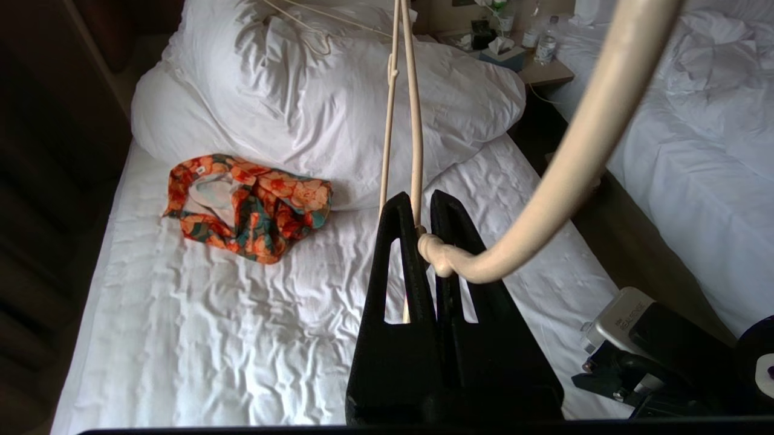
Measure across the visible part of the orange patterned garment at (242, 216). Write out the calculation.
Real size ~ 22.2 cm
Edges: (233, 252), (257, 165)
Apparent size = sqrt((257 - 233)**2 + (252 - 165)**2) = 90 px
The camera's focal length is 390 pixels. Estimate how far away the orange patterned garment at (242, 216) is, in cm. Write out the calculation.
Depth = focal length * real size / apparent size = 390 * 22.2 / 90 = 96.2 cm
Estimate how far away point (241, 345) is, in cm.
80.6
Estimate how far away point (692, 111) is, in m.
1.234
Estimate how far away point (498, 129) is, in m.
1.138
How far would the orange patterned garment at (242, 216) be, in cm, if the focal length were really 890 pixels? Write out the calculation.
Depth = focal length * real size / apparent size = 890 * 22.2 / 90 = 219.5 cm
